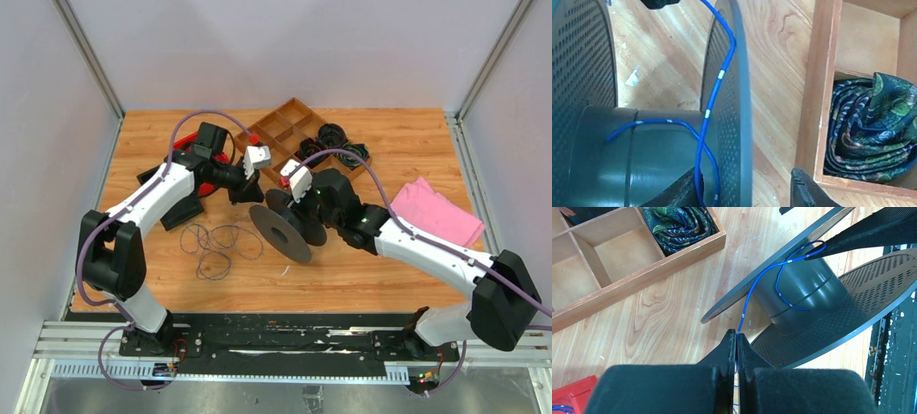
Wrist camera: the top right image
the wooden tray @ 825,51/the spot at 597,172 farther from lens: The wooden tray @ 825,51.
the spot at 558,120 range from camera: 14 cm.
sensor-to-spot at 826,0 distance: 32 cm.
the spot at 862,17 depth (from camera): 35 cm.
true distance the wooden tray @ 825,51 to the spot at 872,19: 9 cm.
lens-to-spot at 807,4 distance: 35 cm.
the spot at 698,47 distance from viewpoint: 32 cm.
